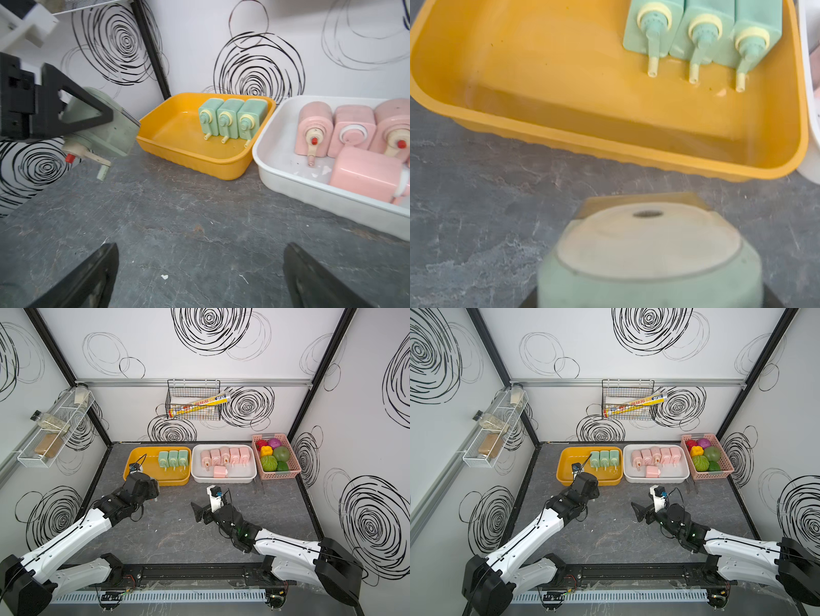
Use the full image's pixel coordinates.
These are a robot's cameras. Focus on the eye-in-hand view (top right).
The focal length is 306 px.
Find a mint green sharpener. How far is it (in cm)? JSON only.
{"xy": [649, 301], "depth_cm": 6.0}
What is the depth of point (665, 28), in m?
0.304
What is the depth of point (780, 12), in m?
0.329
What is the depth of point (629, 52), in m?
0.362
